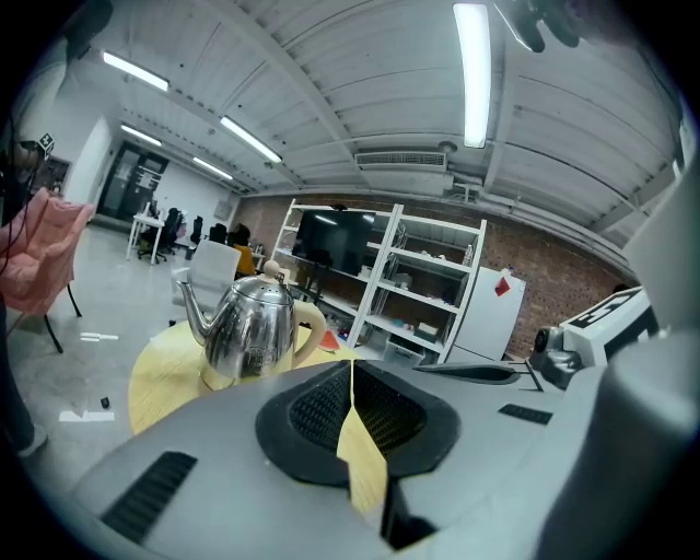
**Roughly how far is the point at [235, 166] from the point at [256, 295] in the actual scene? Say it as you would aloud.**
Nineteen feet

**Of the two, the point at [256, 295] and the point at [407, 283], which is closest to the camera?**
The point at [256, 295]

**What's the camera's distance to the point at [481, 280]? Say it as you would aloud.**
Five feet

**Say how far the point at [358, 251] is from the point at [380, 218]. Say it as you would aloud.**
Two feet

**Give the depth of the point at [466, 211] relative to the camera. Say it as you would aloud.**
Seven feet

